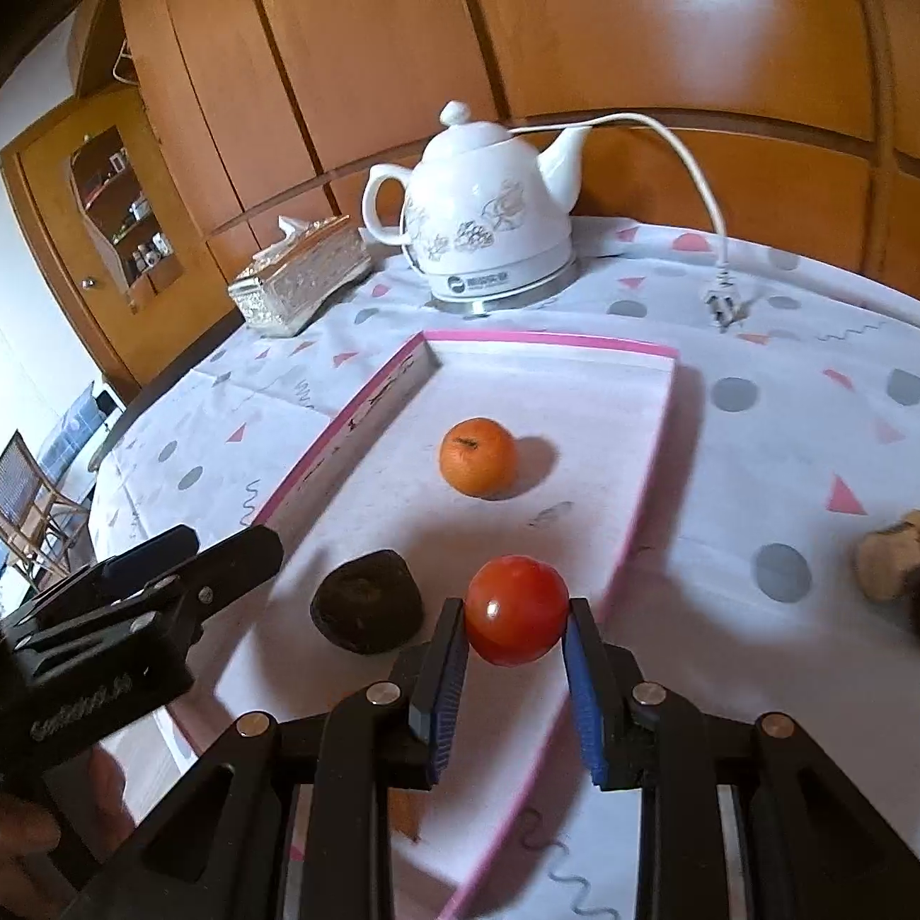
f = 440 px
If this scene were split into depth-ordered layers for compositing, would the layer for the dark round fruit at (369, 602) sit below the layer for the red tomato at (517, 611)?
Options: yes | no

yes

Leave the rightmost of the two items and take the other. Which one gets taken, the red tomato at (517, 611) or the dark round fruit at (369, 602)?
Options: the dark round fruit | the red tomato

the dark round fruit

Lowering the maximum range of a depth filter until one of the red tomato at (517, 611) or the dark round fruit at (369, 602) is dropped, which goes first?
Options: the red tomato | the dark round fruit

the dark round fruit

